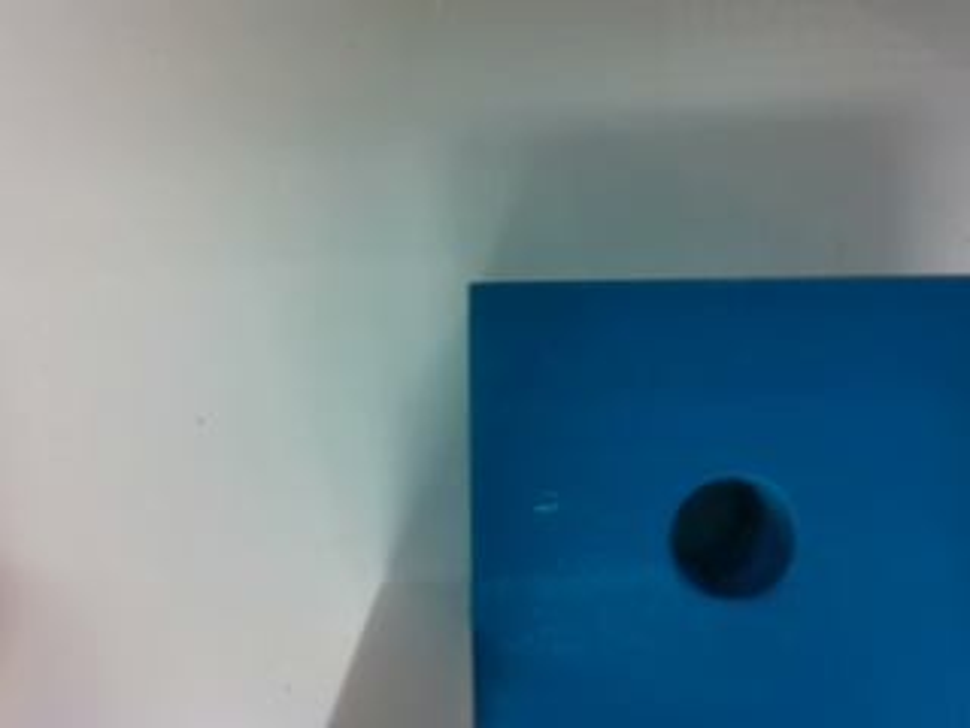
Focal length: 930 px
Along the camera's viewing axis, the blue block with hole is 13.6 cm out.
